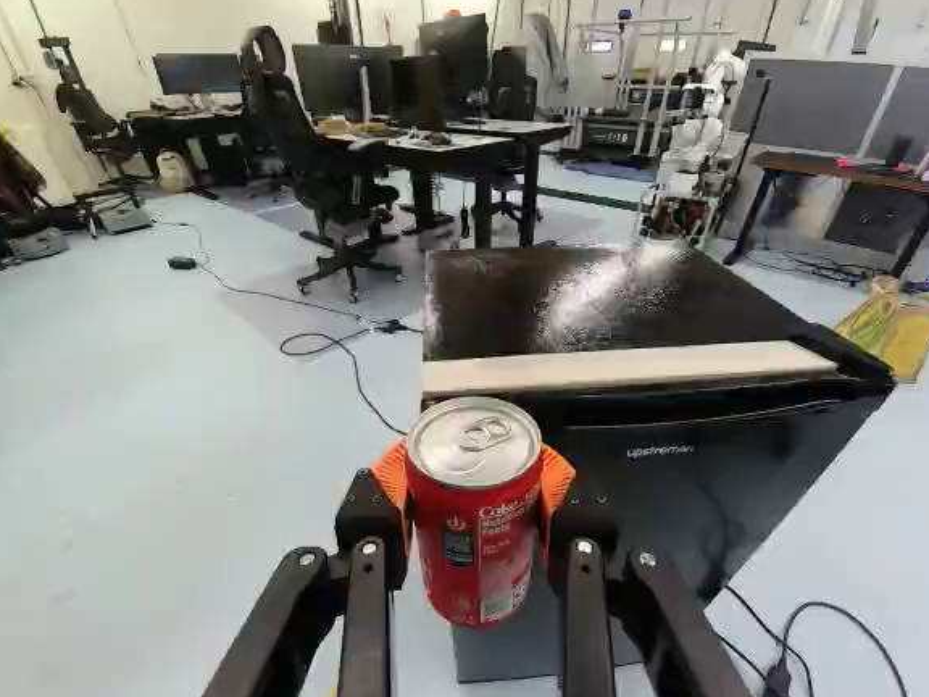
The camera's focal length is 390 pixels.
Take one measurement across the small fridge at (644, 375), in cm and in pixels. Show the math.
Real span ≈ 57.7 cm
Edge pixels: (491, 249), (797, 501)
Span in pixels = √((797 - 491)² + (501 - 249)²) = 396 px
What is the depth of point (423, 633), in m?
0.91
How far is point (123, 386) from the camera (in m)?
1.65
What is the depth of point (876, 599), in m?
0.96
